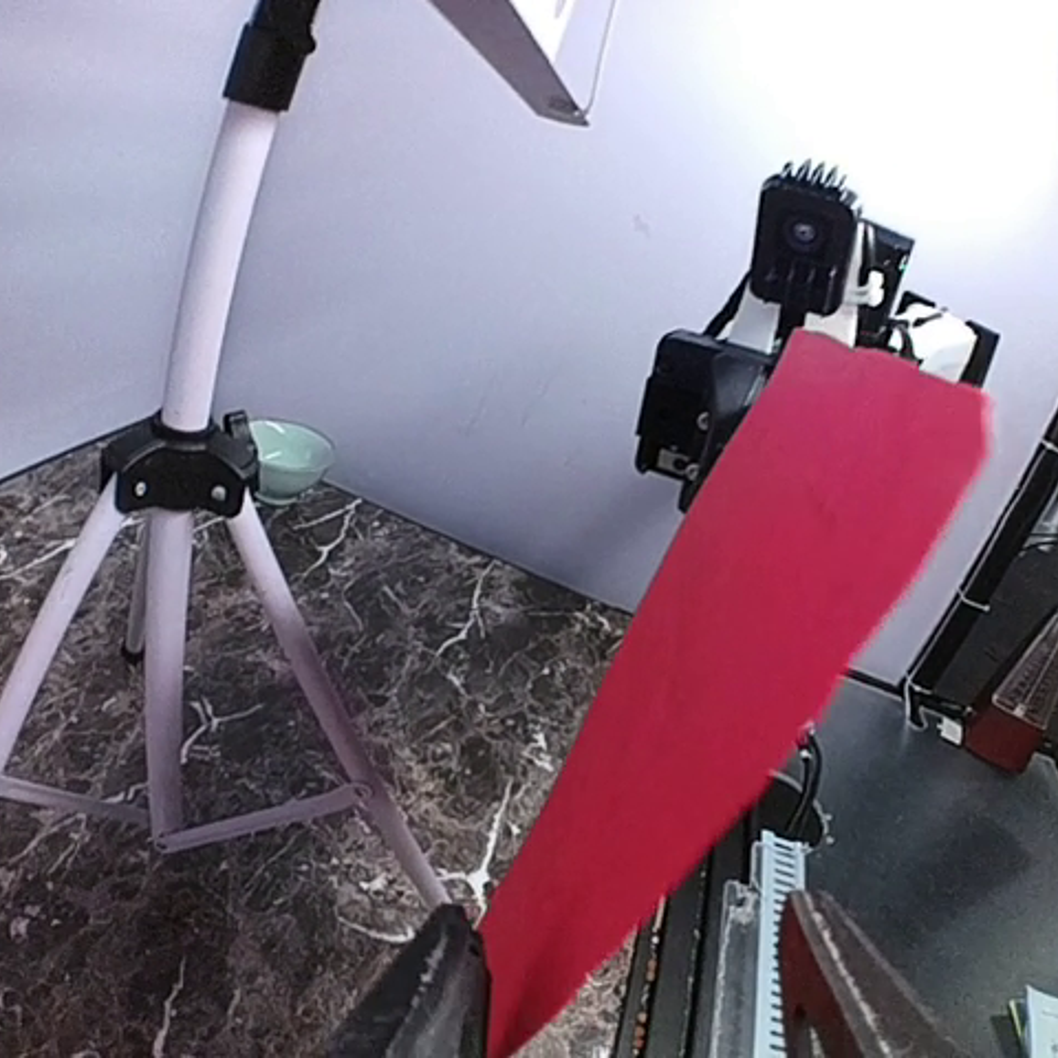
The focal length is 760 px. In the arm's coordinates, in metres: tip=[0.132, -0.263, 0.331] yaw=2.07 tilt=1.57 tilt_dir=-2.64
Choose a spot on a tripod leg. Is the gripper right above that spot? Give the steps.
Tripod leg: at (95, 538)
Spot straight below the gripper: below the image
Error right in the image ≈ -0.179 m
Error up in the image ≈ 0.148 m
Image right, in the arm's axes = (cos(yaw), sin(yaw)) = (cos(2.07), sin(2.07)) = (-0.479, 0.878)
Image up, in the arm's axes = (-sin(yaw), cos(yaw)) = (-0.878, -0.479)
Move = error right × image right + error up × image up = -0.179 × (-0.479, 0.878) + 0.148 × (-0.878, -0.479) = (-0.044, -0.228) m
Goal = tip + move = (0.132, -0.263) + (-0.044, -0.228) = (0.088, -0.491) m
Distance to move = √((-0.044)² + (-0.228)²) = 0.232 m
Lined up (within 0.02 m)? 0.232 ≥ 0.02, so no
